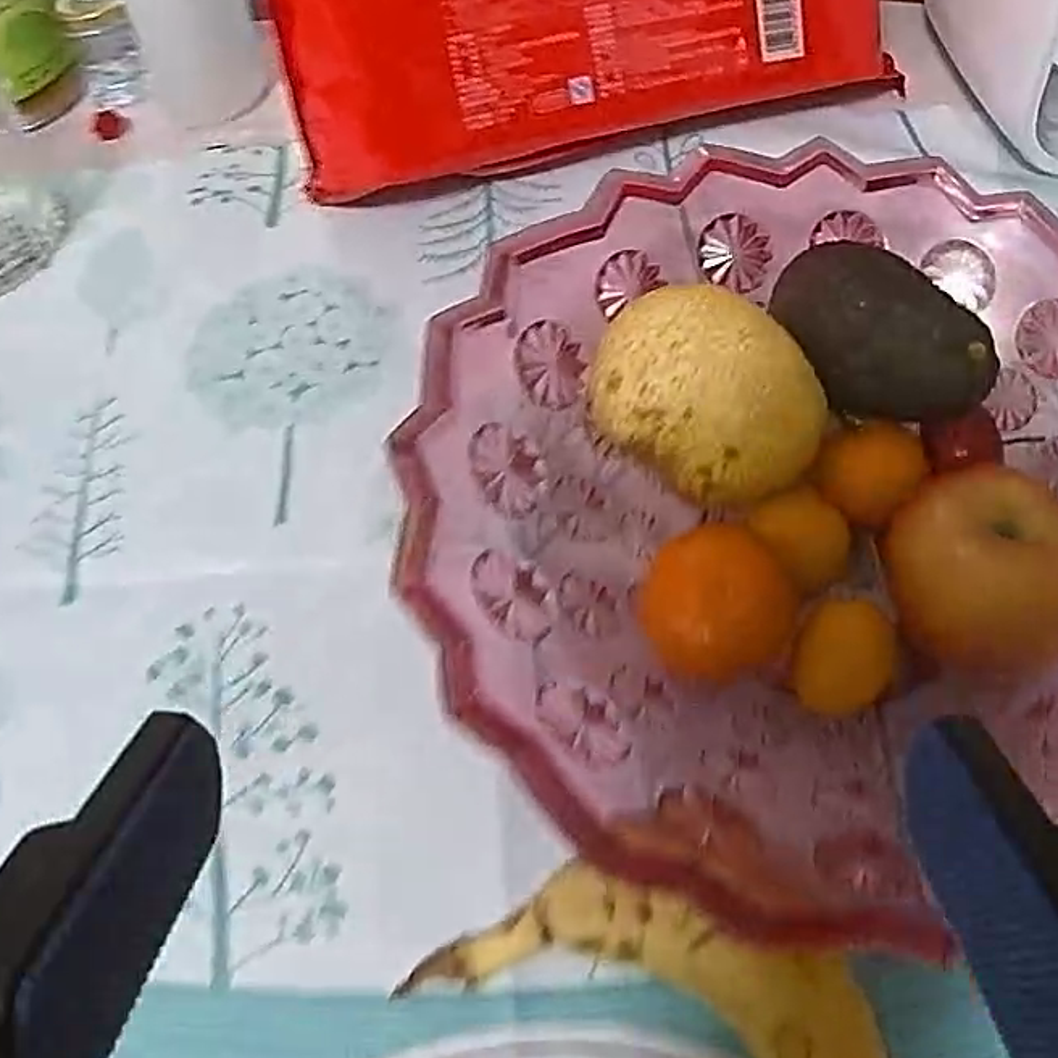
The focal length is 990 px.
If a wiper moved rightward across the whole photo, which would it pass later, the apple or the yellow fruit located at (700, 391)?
The apple

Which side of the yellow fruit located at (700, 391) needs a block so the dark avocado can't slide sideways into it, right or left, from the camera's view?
Right

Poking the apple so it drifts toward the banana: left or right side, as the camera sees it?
Right

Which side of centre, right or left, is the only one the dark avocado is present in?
Right

